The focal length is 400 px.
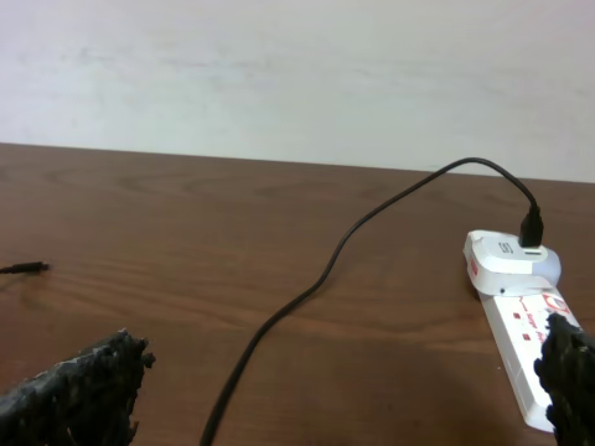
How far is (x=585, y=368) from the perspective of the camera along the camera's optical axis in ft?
0.245

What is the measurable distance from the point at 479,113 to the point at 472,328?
1.146ft

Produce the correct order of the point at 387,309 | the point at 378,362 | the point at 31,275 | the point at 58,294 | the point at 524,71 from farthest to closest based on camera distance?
the point at 524,71, the point at 31,275, the point at 58,294, the point at 387,309, the point at 378,362

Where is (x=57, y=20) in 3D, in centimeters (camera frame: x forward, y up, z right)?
(57.9, 28.0, -32.9)

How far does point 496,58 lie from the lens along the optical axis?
0.506m

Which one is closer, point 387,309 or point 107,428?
point 107,428

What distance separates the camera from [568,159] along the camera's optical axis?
55.3 centimetres

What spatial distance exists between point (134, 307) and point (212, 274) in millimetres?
72

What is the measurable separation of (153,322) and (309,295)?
0.131 m

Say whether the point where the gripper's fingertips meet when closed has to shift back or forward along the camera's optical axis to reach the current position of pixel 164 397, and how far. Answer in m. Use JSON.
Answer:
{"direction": "forward", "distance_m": 0.185}

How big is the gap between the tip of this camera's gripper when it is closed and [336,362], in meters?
0.215

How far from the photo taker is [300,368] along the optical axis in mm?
294

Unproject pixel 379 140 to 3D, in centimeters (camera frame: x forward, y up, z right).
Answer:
(58.9, 12.2, 12.3)

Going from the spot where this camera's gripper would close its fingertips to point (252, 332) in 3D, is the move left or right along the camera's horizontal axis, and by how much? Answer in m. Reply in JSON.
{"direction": "left", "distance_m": 0.043}

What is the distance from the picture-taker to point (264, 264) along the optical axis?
0.402 m

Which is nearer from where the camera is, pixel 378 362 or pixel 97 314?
pixel 378 362

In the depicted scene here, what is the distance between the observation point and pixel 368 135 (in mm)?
587

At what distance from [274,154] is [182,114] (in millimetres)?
147

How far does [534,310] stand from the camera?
294 mm

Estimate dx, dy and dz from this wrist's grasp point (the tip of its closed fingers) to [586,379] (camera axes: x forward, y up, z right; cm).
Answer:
(-2.0, 0.3, 4.9)

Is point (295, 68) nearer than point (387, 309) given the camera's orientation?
No

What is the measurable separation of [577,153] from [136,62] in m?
0.646

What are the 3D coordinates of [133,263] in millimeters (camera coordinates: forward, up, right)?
(412, -40, -161)

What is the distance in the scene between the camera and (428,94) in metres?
0.545

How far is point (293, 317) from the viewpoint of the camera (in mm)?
338

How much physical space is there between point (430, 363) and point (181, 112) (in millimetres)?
501

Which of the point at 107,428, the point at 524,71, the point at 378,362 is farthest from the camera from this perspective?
the point at 524,71
